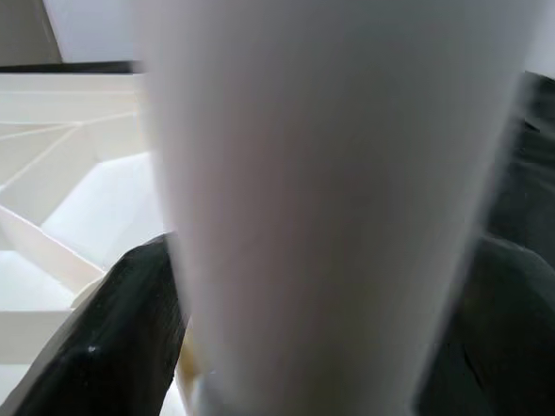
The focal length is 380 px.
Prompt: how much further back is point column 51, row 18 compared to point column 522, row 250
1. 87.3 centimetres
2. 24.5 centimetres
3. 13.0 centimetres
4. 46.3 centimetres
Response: 4.

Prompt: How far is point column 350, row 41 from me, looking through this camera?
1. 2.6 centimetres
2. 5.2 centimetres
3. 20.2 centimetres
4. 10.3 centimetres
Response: 2.

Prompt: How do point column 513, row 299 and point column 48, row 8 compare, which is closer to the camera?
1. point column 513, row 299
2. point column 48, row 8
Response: 1.

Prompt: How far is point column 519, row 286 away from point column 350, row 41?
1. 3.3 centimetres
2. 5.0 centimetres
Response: 2.

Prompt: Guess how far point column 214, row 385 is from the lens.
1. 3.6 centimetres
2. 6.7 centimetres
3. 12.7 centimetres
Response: 2.

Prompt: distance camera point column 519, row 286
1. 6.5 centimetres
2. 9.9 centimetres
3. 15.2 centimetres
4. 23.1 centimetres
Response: 1.

